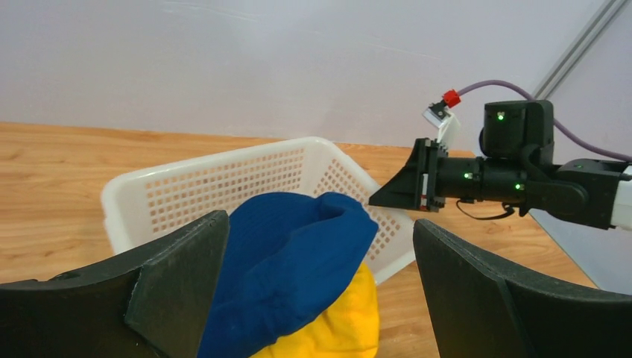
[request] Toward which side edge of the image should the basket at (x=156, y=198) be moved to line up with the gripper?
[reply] right
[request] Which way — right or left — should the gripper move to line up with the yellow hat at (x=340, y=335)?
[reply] right
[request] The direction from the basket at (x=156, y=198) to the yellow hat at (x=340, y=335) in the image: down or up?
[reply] down
